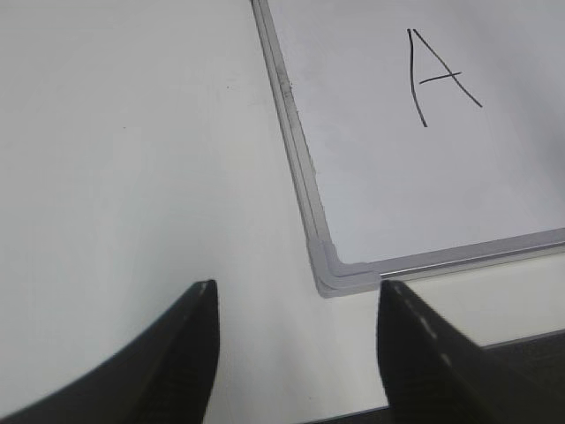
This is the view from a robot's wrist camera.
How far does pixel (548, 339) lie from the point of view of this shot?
~321 millimetres
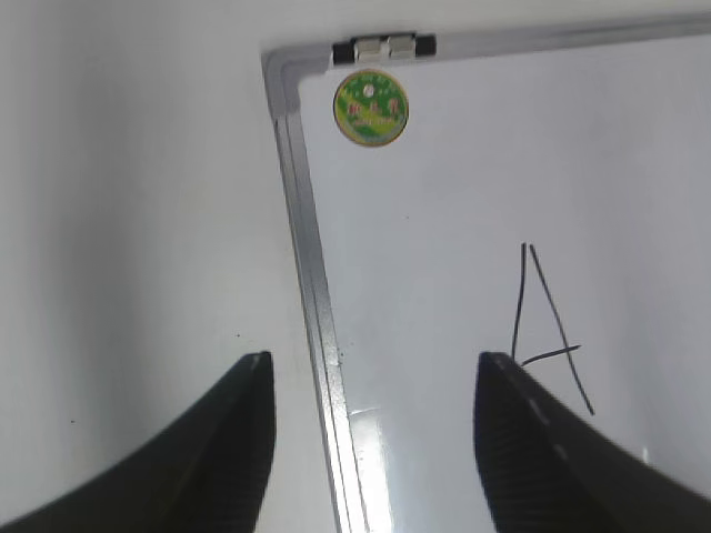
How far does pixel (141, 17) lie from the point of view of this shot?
~411 millimetres
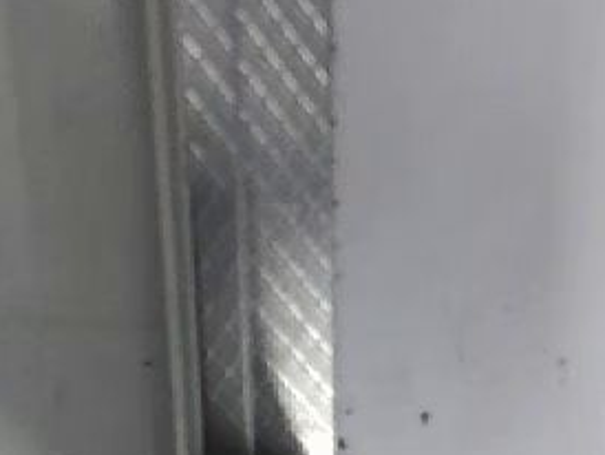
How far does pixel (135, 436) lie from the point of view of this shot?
~122 millimetres
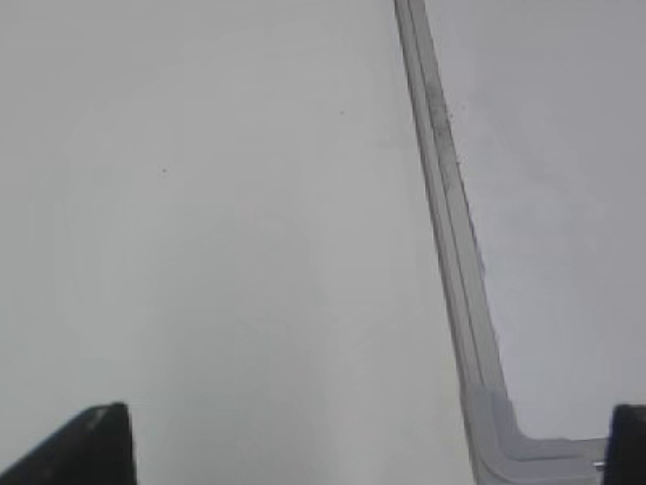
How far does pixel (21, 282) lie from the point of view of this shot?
~446 millimetres
